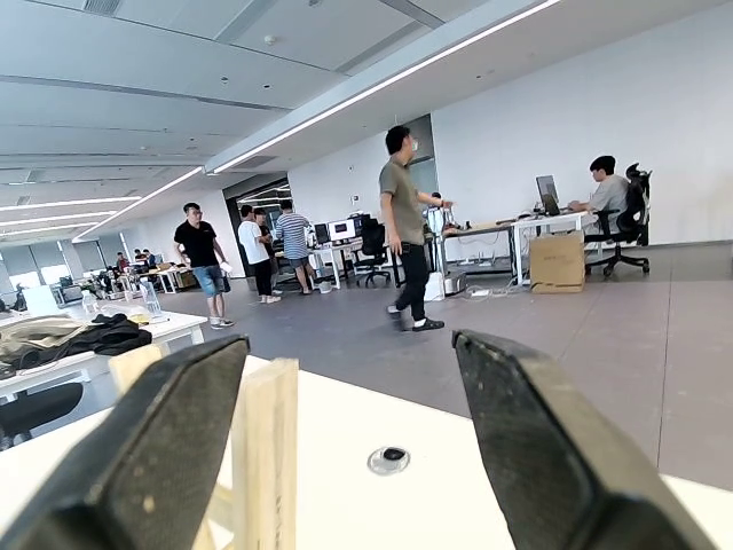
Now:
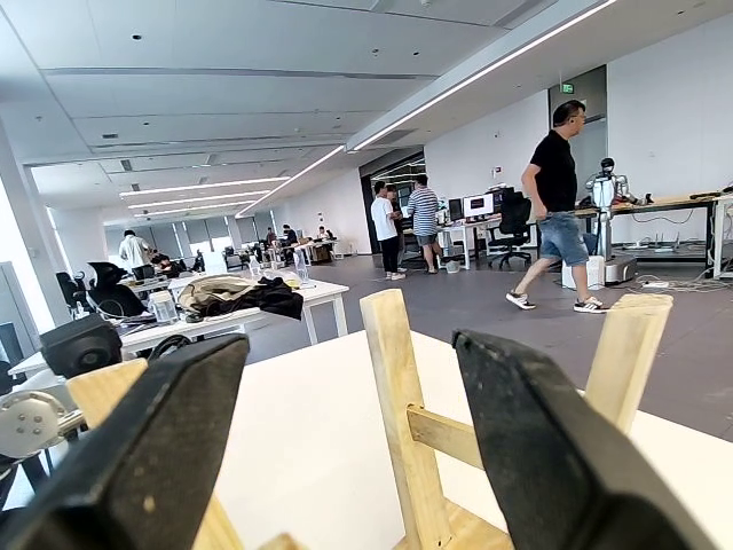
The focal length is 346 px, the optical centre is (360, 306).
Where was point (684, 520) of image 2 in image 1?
on the gripper
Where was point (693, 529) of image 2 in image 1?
on the gripper
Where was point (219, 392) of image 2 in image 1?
on the gripper
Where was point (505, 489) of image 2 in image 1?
on the gripper
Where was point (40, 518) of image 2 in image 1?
on the gripper
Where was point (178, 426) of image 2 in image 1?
on the gripper
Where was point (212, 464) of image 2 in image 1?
on the gripper
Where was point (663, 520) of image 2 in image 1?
on the gripper
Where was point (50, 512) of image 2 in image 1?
on the gripper
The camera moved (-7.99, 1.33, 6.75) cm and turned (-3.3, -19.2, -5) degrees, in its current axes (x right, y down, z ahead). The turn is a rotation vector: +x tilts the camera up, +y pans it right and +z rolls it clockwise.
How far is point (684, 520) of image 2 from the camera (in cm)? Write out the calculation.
Match in image 1: it moves with the camera, so can't triangulate
Estimated depth ~ 4.7 cm
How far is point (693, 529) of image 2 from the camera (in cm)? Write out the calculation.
Match in image 1: it moves with the camera, so can't triangulate
Estimated depth ~ 4.5 cm
